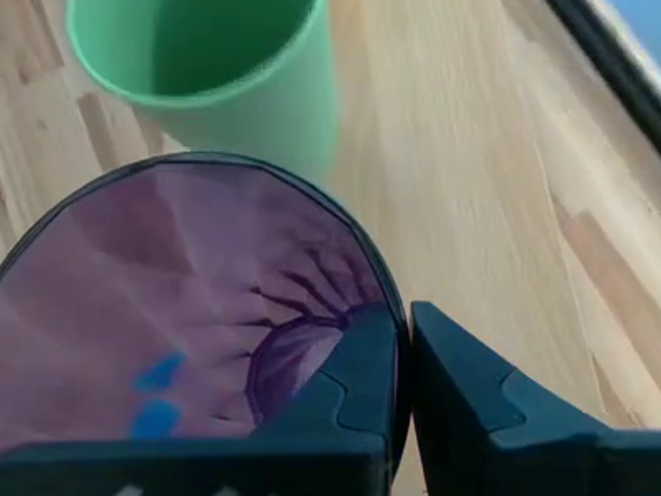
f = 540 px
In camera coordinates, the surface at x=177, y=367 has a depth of 136mm.
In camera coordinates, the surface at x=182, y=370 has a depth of 136mm.
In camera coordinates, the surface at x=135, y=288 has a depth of 132mm.
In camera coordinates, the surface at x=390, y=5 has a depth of 299mm.
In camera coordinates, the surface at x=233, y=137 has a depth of 182mm.
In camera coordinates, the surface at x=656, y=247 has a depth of 387mm.
